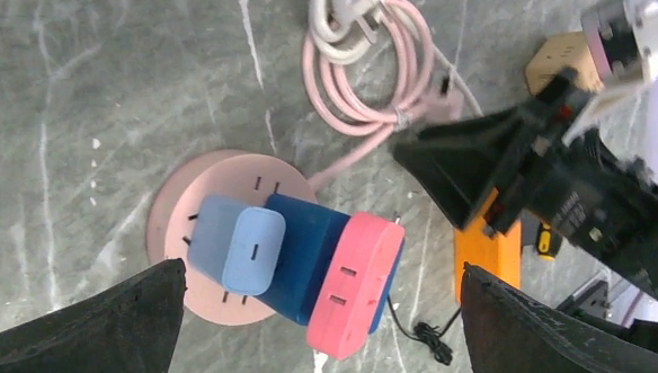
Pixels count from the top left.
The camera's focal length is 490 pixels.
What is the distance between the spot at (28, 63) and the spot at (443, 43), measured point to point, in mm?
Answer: Close to 292 millimetres.
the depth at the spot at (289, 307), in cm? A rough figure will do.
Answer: I'd say 24 centimetres.
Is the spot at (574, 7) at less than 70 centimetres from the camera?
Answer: yep
